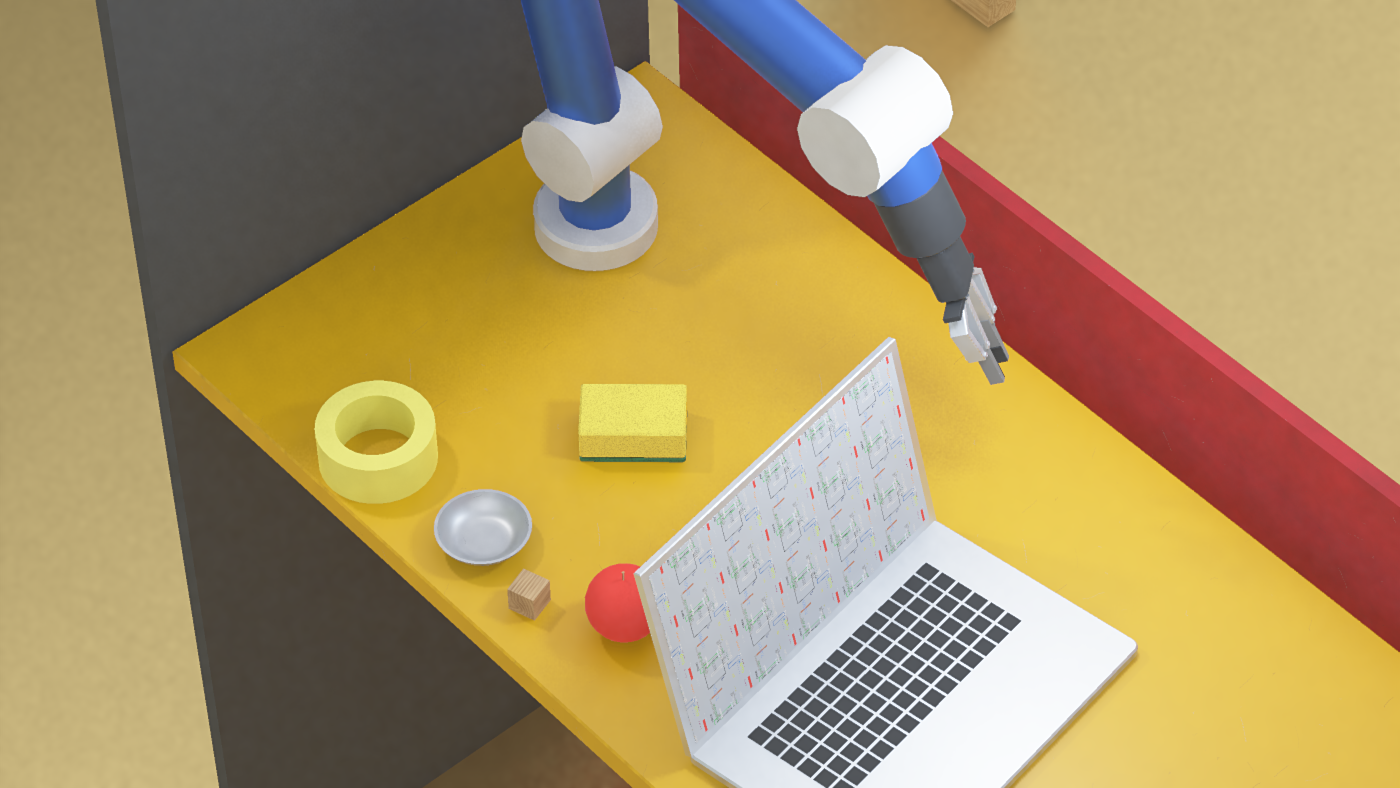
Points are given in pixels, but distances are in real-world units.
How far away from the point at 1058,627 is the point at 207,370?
2.882ft

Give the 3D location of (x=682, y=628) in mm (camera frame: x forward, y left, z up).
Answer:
(3904, 15, -207)

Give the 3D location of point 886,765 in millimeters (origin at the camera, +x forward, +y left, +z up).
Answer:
(3961, -167, -333)

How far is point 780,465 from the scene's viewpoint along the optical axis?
3.943 m

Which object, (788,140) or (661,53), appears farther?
(661,53)

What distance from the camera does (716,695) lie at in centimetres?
397.2

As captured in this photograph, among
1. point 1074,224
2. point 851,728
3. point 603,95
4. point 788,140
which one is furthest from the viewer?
point 1074,224

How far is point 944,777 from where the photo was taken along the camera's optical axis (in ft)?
12.963

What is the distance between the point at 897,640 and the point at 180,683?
4.691 feet

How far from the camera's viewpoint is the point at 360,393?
422.2 centimetres

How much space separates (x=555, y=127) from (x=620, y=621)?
1.733 ft

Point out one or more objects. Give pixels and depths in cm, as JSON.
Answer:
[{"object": "sponge", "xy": [633, 423], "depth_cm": 420.1}]

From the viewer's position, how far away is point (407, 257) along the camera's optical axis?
4.409m

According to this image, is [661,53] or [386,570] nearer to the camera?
[386,570]

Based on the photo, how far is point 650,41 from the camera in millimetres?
5966

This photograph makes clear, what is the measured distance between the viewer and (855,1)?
6014 millimetres

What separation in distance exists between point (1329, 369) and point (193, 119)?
6.215 ft

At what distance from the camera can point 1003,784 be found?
3.945m
